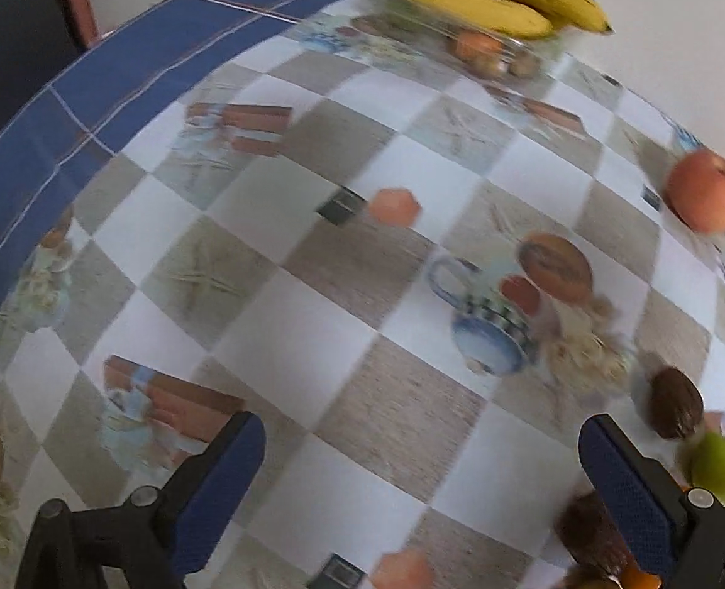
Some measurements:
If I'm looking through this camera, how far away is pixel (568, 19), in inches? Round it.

about 9 inches

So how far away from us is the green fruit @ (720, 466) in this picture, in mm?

about 134 millimeters

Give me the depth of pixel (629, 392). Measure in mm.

about 184 millimeters

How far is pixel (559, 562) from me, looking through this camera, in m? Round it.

about 0.15 meters

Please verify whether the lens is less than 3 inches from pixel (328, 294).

nope

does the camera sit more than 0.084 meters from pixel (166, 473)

yep

